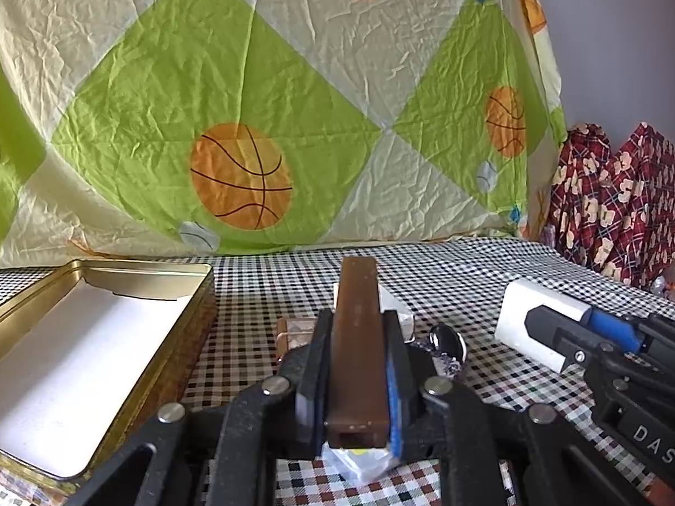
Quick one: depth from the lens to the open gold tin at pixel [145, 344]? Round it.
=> Around 25 cm
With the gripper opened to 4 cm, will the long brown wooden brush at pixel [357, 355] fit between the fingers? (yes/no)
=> Yes
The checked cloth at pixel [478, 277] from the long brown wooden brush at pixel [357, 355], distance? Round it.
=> Around 44 cm
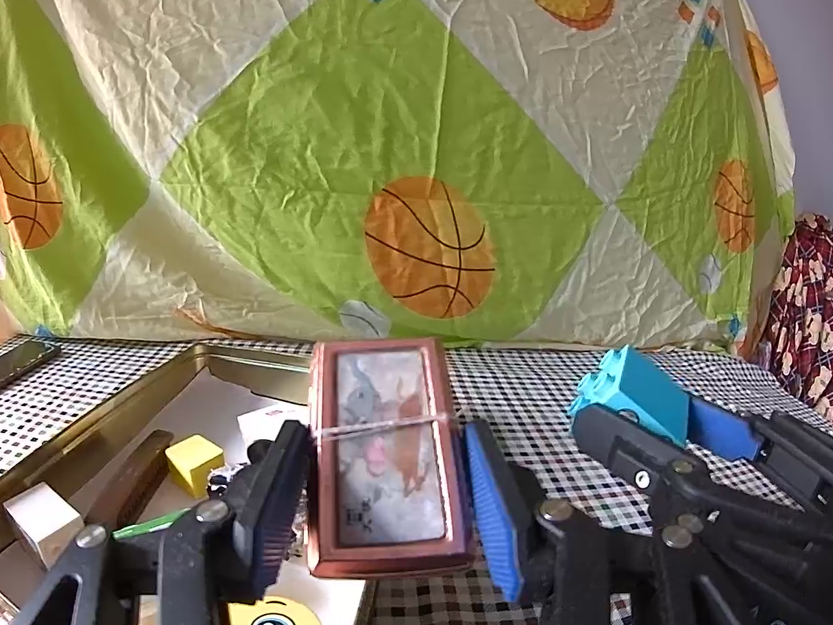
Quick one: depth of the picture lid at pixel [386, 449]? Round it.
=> Around 11 cm
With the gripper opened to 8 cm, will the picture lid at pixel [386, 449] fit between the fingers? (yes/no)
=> Yes
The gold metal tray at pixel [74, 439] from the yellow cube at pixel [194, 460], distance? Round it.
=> Around 8 cm
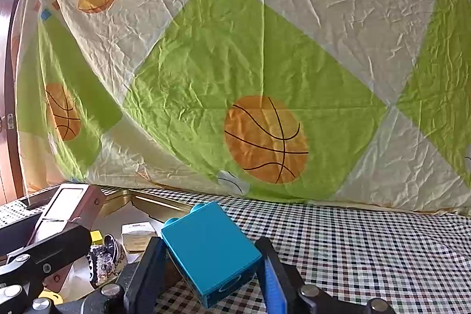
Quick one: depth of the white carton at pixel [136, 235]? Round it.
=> Around 27 cm
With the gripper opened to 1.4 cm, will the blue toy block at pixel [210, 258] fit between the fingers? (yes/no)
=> No
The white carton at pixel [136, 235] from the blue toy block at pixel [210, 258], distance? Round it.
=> Around 19 cm
